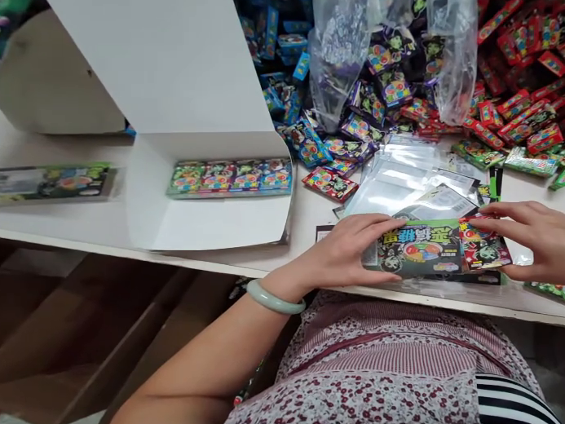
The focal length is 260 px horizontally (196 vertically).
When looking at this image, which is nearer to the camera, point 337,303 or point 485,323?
point 485,323

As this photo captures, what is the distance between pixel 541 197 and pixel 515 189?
46mm

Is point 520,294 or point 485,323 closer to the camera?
point 520,294

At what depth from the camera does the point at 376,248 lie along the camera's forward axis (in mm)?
299

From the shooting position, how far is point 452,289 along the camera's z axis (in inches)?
11.34

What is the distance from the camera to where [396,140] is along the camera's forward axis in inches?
16.98

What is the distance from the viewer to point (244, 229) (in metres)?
0.424

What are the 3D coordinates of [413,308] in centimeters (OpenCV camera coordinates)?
(19.2, 20.3, 36.4)

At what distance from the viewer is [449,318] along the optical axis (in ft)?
1.043

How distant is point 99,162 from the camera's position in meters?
0.603

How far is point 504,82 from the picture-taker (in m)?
0.345

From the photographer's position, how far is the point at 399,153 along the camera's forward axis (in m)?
0.422

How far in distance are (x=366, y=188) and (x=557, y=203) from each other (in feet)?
1.032

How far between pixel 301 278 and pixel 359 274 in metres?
0.061

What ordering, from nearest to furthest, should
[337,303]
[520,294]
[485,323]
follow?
1. [520,294]
2. [485,323]
3. [337,303]

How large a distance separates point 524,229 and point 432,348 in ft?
0.709

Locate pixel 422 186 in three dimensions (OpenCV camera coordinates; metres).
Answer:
(0.202, -0.057, 0.370)

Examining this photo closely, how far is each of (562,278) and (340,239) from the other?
0.704 feet

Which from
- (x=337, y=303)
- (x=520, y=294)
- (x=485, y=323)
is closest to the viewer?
(x=520, y=294)

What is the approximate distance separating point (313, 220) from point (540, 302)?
14.32 inches

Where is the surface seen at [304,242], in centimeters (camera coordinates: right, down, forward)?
(2.9, 5.9, 41.4)

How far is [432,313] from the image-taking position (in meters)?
0.342
